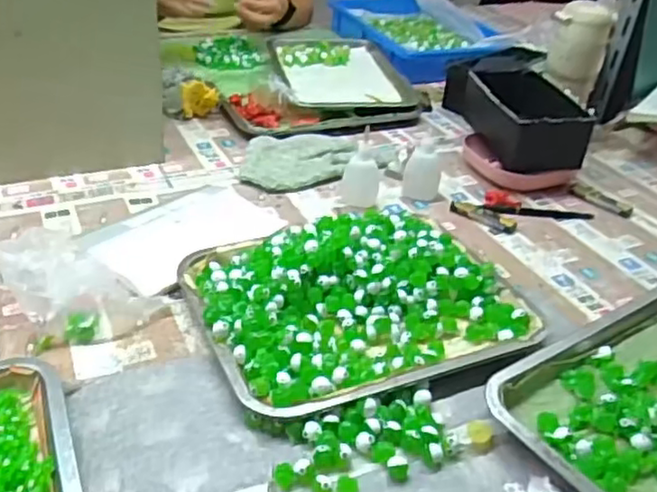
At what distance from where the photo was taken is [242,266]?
2.135 feet

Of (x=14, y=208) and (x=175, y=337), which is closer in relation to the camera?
(x=175, y=337)

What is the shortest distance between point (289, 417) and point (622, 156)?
683 millimetres

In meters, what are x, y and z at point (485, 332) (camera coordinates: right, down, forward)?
(0.144, 0.079, 0.628)

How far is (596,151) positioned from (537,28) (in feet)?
0.87

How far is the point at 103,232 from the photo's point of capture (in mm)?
710

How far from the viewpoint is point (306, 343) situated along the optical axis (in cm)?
57.6

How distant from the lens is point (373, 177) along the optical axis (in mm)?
798

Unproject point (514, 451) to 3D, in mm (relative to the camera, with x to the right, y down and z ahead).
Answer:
(141, 155, 519)

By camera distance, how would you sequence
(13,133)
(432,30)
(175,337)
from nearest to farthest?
(175,337) < (13,133) < (432,30)

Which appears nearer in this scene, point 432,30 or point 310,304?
point 310,304

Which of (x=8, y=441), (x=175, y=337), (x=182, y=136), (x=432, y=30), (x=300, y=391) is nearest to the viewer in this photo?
(x=8, y=441)

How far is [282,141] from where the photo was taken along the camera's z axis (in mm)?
887

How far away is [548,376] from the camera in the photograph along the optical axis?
583 mm

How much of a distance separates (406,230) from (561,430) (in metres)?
0.27

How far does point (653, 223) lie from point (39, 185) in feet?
2.41

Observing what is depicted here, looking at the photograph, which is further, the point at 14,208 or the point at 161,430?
the point at 14,208

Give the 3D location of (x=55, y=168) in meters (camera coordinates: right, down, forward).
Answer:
(-0.354, -0.100, 0.858)

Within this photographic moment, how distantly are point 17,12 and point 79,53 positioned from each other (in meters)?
0.08

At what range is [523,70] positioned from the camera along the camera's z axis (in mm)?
960

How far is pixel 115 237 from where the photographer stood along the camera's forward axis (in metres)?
0.70

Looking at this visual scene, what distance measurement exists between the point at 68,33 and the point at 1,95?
0.406 ft

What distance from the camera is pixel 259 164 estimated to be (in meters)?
0.85
